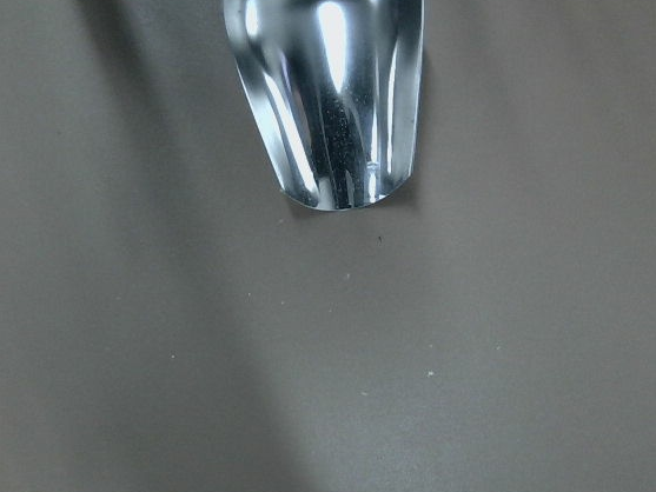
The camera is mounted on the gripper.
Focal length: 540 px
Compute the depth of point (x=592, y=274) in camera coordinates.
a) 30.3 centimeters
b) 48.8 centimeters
a
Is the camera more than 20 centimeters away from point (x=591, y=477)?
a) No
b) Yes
b
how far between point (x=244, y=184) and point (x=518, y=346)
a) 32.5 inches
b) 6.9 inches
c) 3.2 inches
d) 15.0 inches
b
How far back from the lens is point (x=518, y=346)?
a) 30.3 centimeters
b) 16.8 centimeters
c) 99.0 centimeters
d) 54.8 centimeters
a
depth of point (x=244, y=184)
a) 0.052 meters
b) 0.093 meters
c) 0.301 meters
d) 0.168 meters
c
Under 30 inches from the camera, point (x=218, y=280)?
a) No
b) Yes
b
